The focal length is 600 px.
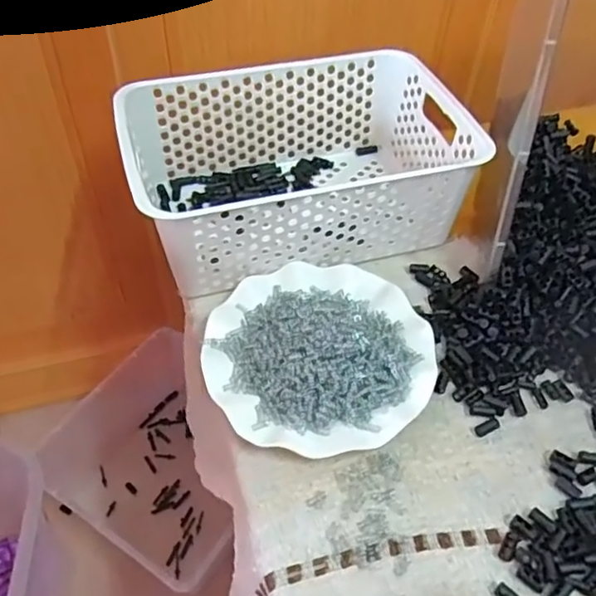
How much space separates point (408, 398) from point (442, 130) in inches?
10.84

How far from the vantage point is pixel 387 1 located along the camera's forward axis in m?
0.67

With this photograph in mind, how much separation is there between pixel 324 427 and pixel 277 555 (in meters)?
0.09

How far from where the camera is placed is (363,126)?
2.207 ft

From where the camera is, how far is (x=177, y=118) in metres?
0.60

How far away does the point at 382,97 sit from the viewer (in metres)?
0.65

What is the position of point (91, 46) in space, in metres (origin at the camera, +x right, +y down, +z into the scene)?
(-0.212, -0.259, 0.615)

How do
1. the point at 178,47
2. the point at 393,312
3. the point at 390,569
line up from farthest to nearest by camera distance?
the point at 178,47 > the point at 393,312 > the point at 390,569

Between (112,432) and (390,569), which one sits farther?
(112,432)

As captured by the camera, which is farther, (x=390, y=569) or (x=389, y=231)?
(x=389, y=231)

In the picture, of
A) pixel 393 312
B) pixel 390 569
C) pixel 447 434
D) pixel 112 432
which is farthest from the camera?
pixel 112 432

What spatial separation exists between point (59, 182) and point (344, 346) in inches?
17.51

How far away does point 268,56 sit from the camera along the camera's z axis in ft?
2.24

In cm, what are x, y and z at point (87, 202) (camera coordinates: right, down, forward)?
(-25.8, -11.8, 73.5)

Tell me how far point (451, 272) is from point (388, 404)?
0.576 ft

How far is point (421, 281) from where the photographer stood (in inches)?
21.89

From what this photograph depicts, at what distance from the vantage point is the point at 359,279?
535mm

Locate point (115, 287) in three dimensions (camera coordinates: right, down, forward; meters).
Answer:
(-0.267, -0.015, 0.877)

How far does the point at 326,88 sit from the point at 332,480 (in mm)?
405

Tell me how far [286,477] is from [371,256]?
9.11 inches

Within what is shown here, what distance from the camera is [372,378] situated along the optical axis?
459mm

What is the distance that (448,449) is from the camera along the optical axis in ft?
1.49
